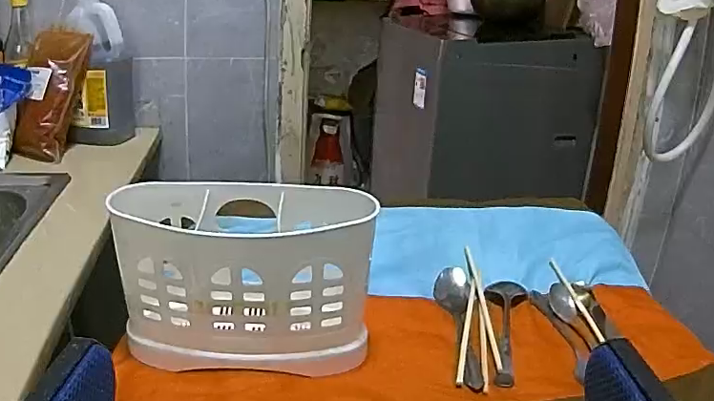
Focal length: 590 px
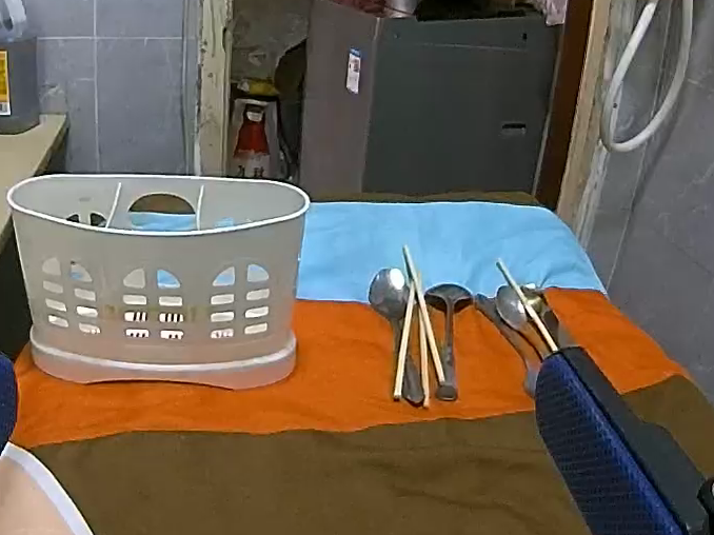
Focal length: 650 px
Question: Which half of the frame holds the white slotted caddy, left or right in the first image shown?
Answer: left

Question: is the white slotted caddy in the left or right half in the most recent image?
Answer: left

